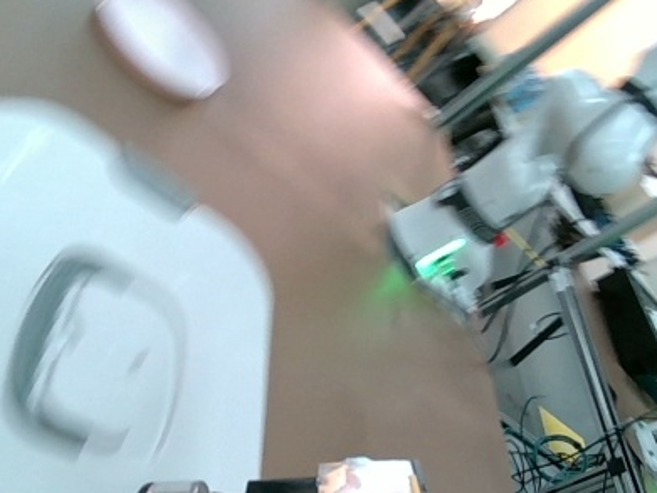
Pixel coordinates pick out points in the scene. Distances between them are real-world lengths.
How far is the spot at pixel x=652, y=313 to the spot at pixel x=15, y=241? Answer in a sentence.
The spot at pixel x=652, y=313 and the spot at pixel x=15, y=241 are 80.4 inches apart.

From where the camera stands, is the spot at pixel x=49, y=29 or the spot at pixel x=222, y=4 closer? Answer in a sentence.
Of the spot at pixel x=222, y=4 and the spot at pixel x=49, y=29, the one nearer the lens is the spot at pixel x=49, y=29.

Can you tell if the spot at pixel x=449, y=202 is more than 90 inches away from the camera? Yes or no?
No

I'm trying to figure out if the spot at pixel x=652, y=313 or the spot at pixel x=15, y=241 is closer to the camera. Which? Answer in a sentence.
In the comparison between the spot at pixel x=652, y=313 and the spot at pixel x=15, y=241, the closer to the camera is the spot at pixel x=15, y=241.

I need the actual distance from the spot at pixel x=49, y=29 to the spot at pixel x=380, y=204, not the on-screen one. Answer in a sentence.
The actual distance between the spot at pixel x=49, y=29 and the spot at pixel x=380, y=204 is close to 24.7 inches.

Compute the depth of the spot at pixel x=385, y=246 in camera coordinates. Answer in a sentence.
The estimated depth of the spot at pixel x=385, y=246 from the camera is 43.8 inches.

